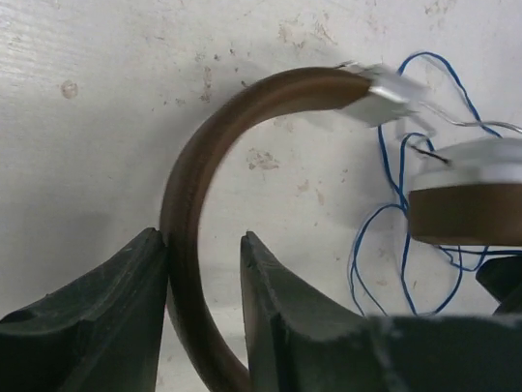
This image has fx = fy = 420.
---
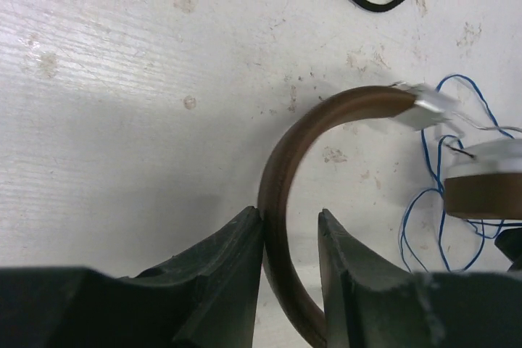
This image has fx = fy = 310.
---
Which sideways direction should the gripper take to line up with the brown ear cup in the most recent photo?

right

